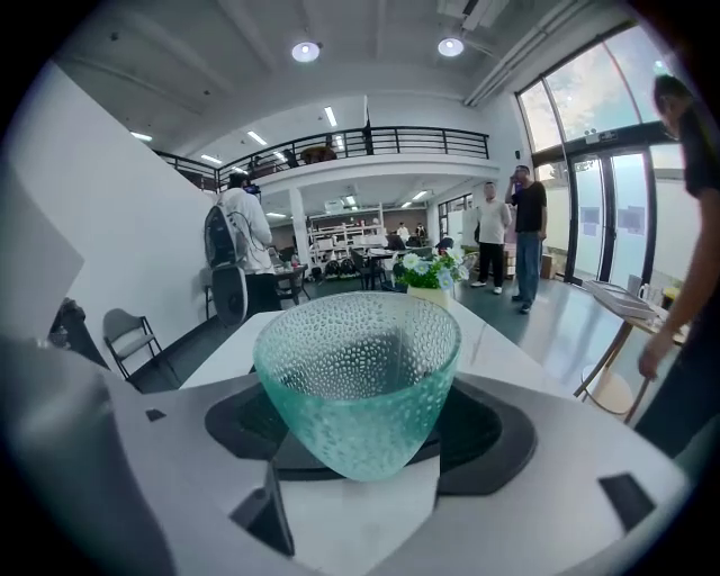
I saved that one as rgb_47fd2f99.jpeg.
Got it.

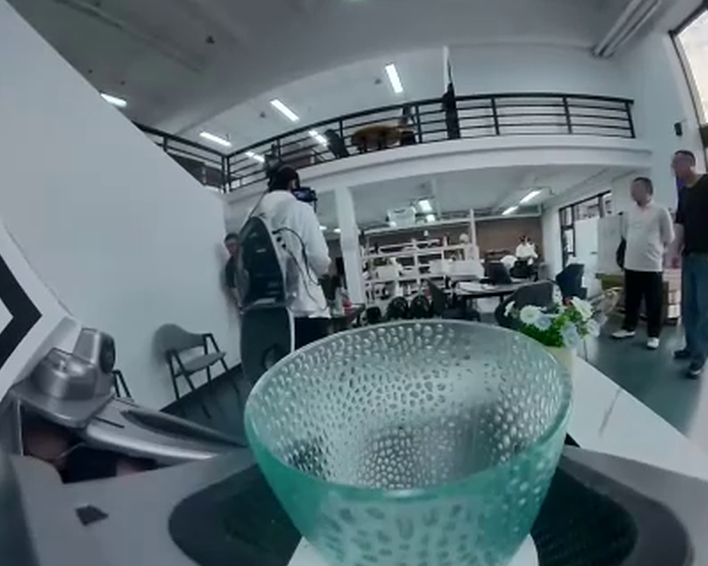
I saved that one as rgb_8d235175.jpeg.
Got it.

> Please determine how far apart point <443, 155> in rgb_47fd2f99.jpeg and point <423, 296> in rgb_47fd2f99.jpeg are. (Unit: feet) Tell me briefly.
Straight line: 14.7 ft.
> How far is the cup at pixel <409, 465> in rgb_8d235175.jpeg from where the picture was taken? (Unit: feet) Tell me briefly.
About 0.3 ft.
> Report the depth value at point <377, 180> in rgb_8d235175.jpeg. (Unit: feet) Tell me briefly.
13.2 ft from the camera.
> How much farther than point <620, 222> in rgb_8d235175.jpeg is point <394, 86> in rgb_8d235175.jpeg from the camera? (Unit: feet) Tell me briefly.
Something like 3.4 ft.
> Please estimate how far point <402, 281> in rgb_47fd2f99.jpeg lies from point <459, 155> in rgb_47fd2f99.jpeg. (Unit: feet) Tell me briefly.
15.9 ft or so.
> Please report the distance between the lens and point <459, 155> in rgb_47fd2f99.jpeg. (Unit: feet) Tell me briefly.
Looks like 10.6 ft.
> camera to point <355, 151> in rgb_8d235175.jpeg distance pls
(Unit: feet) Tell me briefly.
Approximately 14.3 ft.
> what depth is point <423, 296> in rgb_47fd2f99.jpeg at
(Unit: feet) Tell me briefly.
Approximately 1.4 ft.
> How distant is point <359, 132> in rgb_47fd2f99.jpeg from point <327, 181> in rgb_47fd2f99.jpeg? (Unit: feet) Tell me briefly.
roughly 4.8 ft
